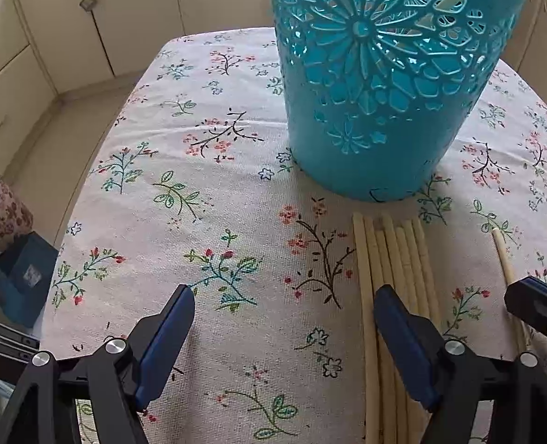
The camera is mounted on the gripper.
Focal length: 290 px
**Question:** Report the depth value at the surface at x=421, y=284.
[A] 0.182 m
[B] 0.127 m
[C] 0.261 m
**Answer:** [B]

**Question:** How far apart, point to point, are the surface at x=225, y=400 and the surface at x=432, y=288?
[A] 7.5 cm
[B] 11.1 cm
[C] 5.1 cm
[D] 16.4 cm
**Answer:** [B]

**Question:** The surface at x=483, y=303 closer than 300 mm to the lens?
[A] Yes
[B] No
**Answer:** [A]

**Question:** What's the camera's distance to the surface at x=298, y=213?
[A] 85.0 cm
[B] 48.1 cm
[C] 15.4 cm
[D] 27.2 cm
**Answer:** [C]

